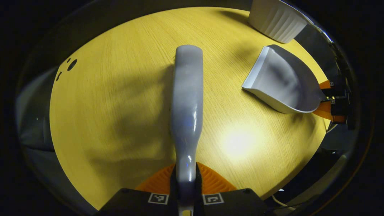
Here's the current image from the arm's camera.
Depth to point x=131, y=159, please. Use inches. Its depth is about 5.5 in.
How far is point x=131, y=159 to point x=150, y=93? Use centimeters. I'd say 12.1 cm.
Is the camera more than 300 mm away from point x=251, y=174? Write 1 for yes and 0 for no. 0
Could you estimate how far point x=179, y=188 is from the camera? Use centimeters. Close to 7.2 cm.
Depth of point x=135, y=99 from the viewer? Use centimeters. Close to 16.2 cm.
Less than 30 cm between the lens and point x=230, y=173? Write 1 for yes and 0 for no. 1
